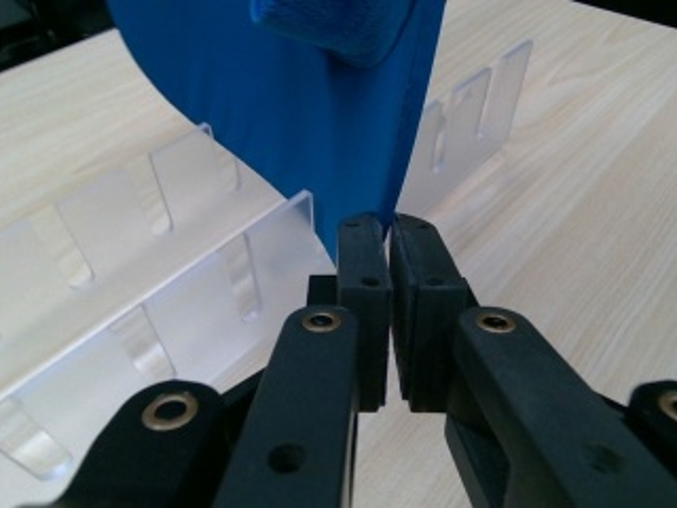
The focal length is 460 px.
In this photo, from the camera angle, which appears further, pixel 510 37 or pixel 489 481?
pixel 510 37

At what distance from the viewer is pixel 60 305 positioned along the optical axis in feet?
0.67

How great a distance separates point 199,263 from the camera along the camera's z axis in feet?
0.47

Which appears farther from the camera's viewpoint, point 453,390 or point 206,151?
point 206,151

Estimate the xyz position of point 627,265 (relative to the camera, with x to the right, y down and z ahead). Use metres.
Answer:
(0.141, 0.006, 0.218)

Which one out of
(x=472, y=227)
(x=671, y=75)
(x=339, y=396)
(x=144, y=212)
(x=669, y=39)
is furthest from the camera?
(x=669, y=39)

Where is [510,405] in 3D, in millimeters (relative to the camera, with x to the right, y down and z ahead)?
(22, 20, 58)

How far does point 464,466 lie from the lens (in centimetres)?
7.7

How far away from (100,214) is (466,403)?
0.543 ft

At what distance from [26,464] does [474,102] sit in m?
0.22

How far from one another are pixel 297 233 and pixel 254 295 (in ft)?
0.09

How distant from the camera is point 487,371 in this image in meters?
0.07

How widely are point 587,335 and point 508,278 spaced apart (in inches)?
1.66

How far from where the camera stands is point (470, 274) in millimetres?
223

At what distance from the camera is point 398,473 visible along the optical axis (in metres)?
0.17

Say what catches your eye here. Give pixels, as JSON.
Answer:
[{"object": "clear slotted rack", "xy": [106, 307]}]

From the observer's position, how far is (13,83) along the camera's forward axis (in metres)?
0.37

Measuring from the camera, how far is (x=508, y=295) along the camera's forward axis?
8.41 inches
